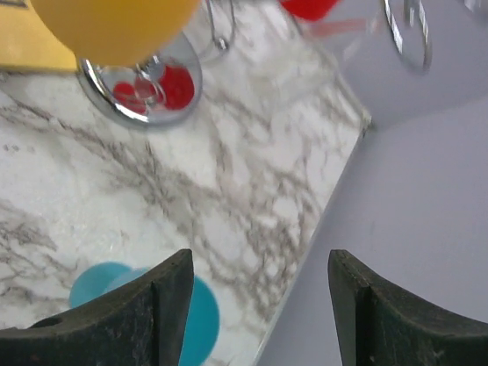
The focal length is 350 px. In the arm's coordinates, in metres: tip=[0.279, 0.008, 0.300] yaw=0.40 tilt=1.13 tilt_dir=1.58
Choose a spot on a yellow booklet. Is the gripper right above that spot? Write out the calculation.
Yellow booklet: pixel (26, 46)
Spot straight below the gripper: (97, 251)
Gap right in the image: about -0.076 m
Gap up in the image: about 0.196 m
Image right, in the arm's axes = (cos(yaw), sin(yaw)) = (cos(0.40), sin(0.40)) = (0.921, 0.389)
Image up, in the arm's axes = (-sin(yaw), cos(yaw)) = (-0.389, 0.921)
Move = gap right * image right + gap up * image up = -0.076 * (0.921, 0.389) + 0.196 * (-0.389, 0.921) = (-0.146, 0.151) m
Target = tip + move = (0.279, 0.008) + (-0.146, 0.151) = (0.133, 0.159) m
Distance to move = sqrt((-0.146)^2 + 0.151^2) = 0.210 m
Lined up (within 0.02 m)? 0.210 >= 0.02, so no
